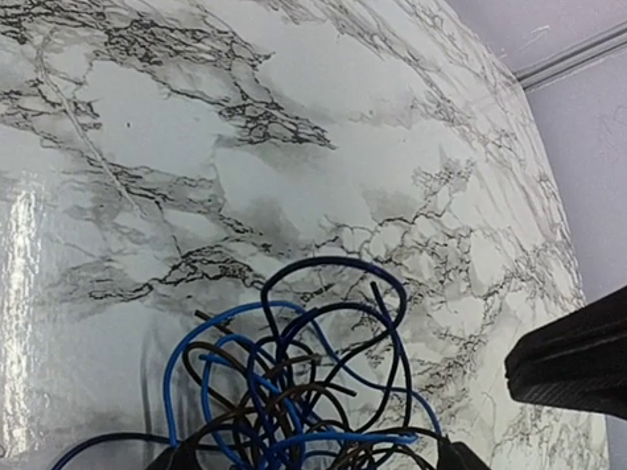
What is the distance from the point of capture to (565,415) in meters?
0.386

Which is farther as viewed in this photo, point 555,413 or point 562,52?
point 562,52

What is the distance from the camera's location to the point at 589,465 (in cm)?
42.1

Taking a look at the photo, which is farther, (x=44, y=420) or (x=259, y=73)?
(x=259, y=73)

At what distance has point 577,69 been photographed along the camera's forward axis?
67.7 cm

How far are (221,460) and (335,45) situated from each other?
236mm

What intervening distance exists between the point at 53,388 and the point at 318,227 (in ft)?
0.420

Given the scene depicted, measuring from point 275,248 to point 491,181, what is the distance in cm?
28.6

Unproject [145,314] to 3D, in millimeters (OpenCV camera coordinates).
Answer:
(-51, 24, 128)

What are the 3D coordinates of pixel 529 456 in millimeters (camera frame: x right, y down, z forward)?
(172, 175, 295)

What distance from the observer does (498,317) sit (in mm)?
311

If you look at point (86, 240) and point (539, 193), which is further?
point (539, 193)

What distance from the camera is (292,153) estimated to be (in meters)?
0.200

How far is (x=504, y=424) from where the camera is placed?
274mm

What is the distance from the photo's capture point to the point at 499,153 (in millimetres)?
441

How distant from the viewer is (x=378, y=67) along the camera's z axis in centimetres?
29.4

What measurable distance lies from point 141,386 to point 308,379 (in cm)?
6.8
